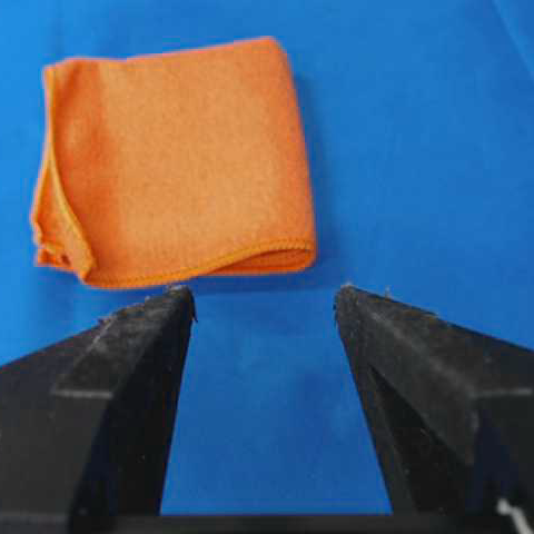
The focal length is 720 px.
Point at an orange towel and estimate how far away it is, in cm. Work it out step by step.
Location: (172, 178)
Opposite edges: (38, 180), (305, 151)
Apparent size = sqrt((305 - 38)**2 + (180 - 151)**2) = 269 px
Physical size ~ 14.4 cm
Depth = focal length * physical size / apparent size = 720 * 14.4 / 269 = 38.5 cm
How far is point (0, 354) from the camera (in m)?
0.344
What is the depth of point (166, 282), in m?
0.354
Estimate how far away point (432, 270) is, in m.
0.355
